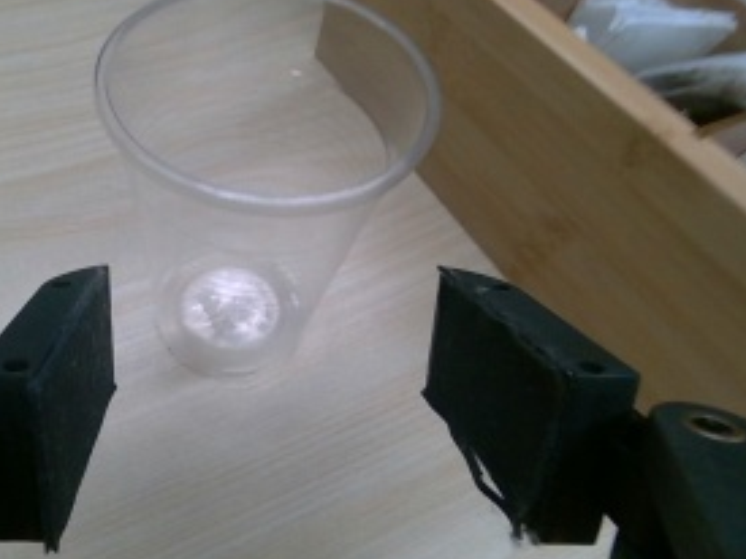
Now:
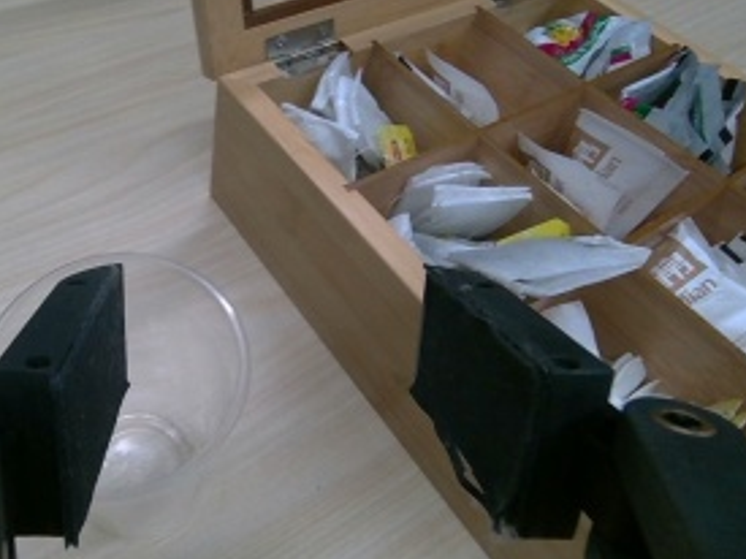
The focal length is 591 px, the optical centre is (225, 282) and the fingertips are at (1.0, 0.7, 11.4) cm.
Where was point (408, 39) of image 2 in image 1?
out of view
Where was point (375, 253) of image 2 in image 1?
[560, 61]
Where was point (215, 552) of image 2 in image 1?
[321, 405]
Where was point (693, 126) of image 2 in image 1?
out of view
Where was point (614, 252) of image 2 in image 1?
out of view
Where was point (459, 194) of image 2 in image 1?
[648, 13]
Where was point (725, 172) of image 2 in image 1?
out of view
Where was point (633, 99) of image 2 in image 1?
out of view
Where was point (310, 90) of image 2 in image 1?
out of view
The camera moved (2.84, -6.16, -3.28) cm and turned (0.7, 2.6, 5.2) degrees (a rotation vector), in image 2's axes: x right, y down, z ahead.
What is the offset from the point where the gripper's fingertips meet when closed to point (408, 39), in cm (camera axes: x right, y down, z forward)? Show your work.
Same point in image 1: out of view, so can't triangulate
Depth by eye ~ 28.6 cm
Right of the camera = (x - centre x) * depth / focal length = (408 - 225) * 28.6 / 591 = 8.9 cm
Down from the camera = (y - centre y) * depth / focal length = (39 - 282) * 28.6 / 591 = -11.8 cm
Offset = (right, down, depth) - fingertips = (8.9, -11.8, 28.6) - (1.0, 0.7, 11.4) = (7.9, -12.5, 17.2) cm
Would closing now pinch that exact spot? no
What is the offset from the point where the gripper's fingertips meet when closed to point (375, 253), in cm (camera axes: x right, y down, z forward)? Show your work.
Same point in image 1: (560, 61)
Lens distortion: small
With the camera's turn undone = (560, 61) rotated by (-0.7, -2.6, -5.2) degrees = (504, 47)
Disparity in y = 47 - 253 = -206 px
Pixels from centre = 47 - 282 = -235 px
Depth = (focal length * move down - pixels from centre * move ahead) / disparity = (591 * (-6.16) - (-235) * (-3.28)) / (-206) = (-3640.56 - 770.8) / (-206) = -4411.36 / (-206) = 21.4 cm
Right of the camera = (x - centre x) * depth / focal length = (375 - 225) * 21.4 / 591 = 5.4 cm
Down from the camera = (y - centre y) * depth / focal length = (253 - 282) * 21.4 / 591 = -1.1 cm
Offset = (right, down, depth) - fingertips = (5.4, -1.1, 21.4) - (1.0, 0.7, 11.4) = (4.4, -1.8, 10.0) cm
Would closing now pinch that exact spot? no
